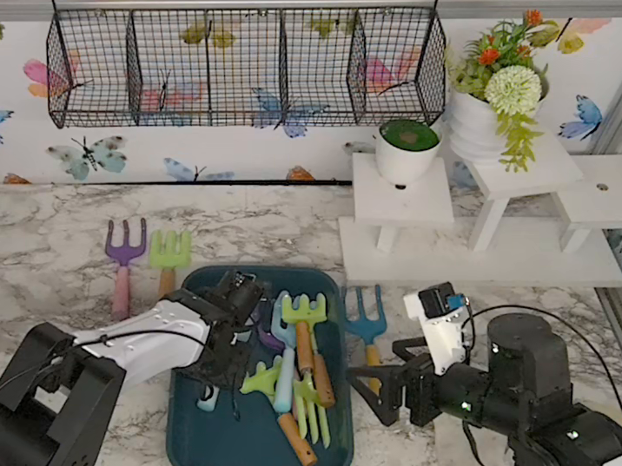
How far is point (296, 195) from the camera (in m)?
1.247
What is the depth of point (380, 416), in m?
0.703
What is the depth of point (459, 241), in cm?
115.2
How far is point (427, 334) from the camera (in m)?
0.701
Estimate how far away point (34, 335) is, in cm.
56.1
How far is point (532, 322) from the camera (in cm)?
63.2
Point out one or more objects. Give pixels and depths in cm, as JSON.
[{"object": "teal fork yellow handle", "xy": [373, 328], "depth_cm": 105.5}, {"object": "small white pot", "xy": [405, 151], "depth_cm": 95.7}, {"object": "green rake wooden handle", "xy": [300, 311], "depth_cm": 104.6}, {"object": "white tiered display stand", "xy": [541, 222], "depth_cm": 119.5}, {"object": "white pot with flowers", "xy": [498, 100], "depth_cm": 83.2}]
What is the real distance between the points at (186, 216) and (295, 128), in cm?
25.6
